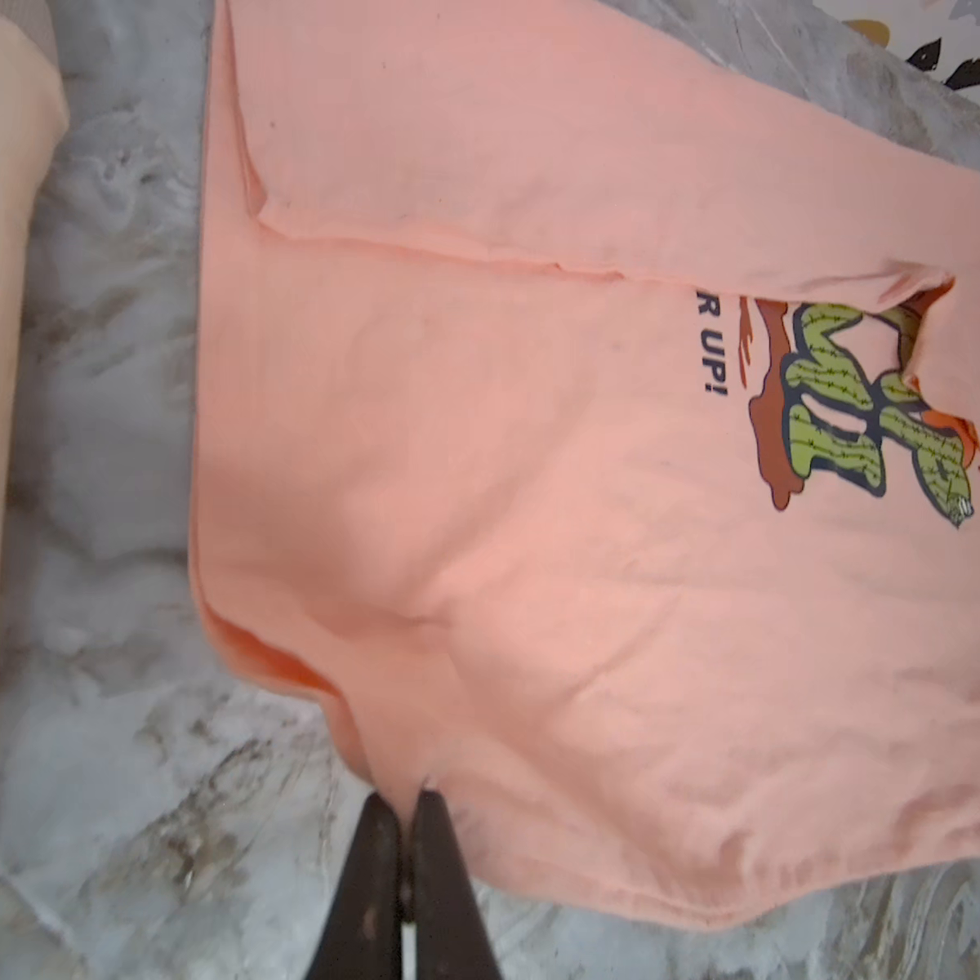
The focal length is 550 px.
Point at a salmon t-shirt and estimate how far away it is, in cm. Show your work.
Position in the image: (702, 563)
Edges: (698, 56), (698, 925)
Apparent size = 925 - 56 = 869 px
Actual size: about 38.1 cm
Depth = focal length * actual size / apparent size = 550 * 38.1 / 869 = 24.1 cm
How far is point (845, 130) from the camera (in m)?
0.325
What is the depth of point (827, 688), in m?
0.251
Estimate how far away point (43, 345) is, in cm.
16.8
